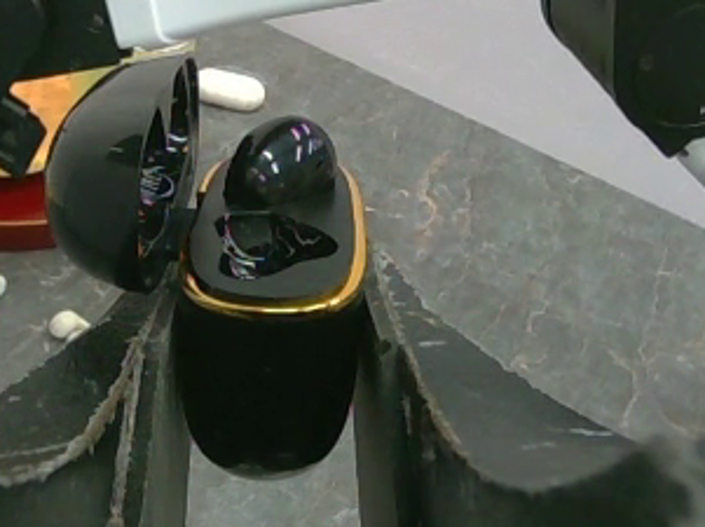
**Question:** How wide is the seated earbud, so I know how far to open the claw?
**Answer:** About 0.016 metres.

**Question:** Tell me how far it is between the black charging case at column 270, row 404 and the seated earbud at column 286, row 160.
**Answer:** About 0.033 metres.

